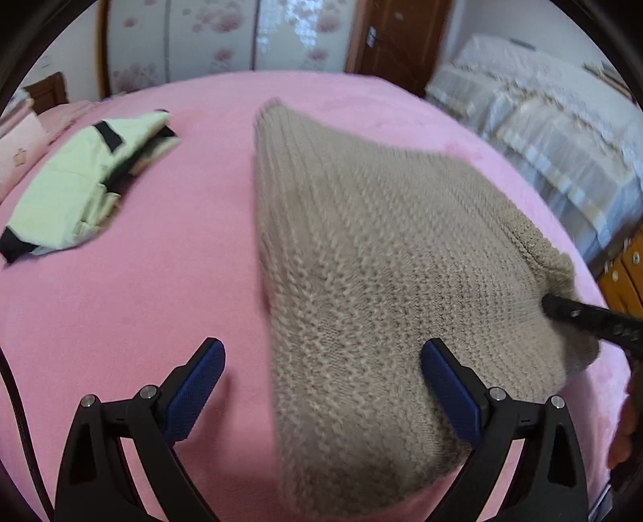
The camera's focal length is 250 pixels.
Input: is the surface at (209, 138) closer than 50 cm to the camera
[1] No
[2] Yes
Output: 2
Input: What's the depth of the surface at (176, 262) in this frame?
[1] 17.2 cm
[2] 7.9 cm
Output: 1
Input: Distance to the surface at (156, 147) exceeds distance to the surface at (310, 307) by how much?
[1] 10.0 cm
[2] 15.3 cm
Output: 2
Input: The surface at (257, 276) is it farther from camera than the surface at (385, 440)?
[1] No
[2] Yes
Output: 2
